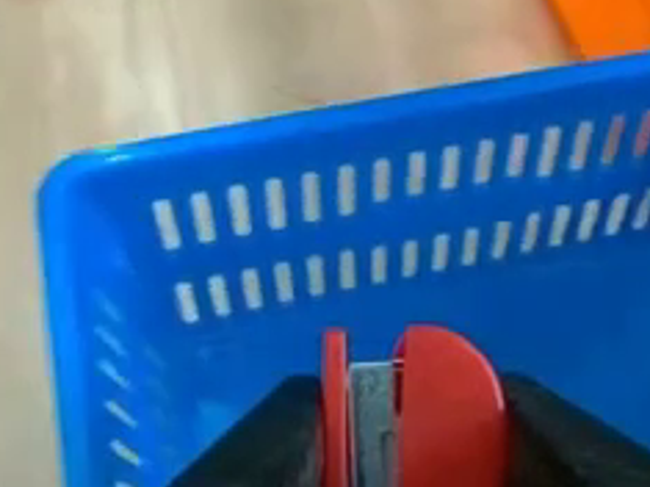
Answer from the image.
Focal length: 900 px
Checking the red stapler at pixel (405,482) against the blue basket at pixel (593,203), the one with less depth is the red stapler.
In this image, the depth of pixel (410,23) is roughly 25.5 centimeters.
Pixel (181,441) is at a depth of 18.3 centimeters.
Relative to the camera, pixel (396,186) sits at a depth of 17.6 centimeters.
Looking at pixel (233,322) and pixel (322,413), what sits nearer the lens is pixel (322,413).
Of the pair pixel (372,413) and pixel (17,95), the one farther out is pixel (17,95).
